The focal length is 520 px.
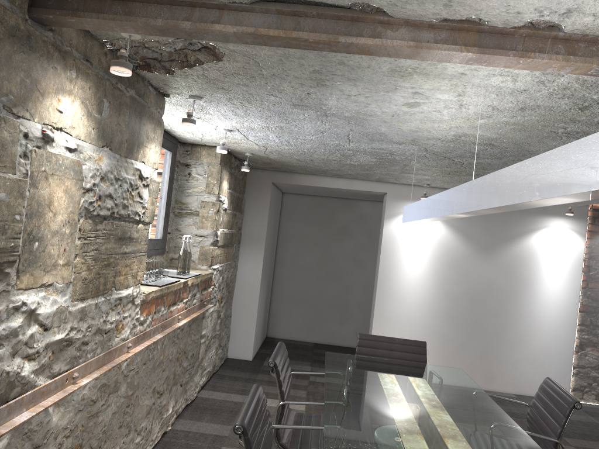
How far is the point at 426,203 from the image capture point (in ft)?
8.73

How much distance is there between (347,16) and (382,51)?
149mm

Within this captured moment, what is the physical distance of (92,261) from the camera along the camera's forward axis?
7.15 feet

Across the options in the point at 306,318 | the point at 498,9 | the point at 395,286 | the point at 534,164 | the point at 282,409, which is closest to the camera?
the point at 534,164

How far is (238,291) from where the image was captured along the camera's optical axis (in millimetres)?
5826

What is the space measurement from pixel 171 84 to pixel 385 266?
3724 mm

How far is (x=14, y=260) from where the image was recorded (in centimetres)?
163

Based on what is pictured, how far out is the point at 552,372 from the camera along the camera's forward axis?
562 cm

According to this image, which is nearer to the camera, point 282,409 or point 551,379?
point 282,409

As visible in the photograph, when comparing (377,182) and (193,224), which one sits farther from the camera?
(377,182)

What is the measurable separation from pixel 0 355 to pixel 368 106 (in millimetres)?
1878

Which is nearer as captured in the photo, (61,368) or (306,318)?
(61,368)

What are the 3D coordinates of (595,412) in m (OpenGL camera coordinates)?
(2.88, -1.83, -5.06)

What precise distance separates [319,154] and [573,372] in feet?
12.3

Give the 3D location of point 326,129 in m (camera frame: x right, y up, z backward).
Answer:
(0.17, 0.60, -3.26)

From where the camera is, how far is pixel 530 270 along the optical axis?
5.66 metres

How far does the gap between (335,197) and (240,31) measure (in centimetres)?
565

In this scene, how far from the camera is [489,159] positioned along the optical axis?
145 inches

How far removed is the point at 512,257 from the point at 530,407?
300 centimetres

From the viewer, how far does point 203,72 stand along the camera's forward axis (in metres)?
2.32

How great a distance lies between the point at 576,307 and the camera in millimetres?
5623

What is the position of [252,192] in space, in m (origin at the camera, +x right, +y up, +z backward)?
(-0.52, 0.37, -5.84)

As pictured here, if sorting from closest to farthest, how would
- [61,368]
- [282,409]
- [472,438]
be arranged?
[61,368], [472,438], [282,409]
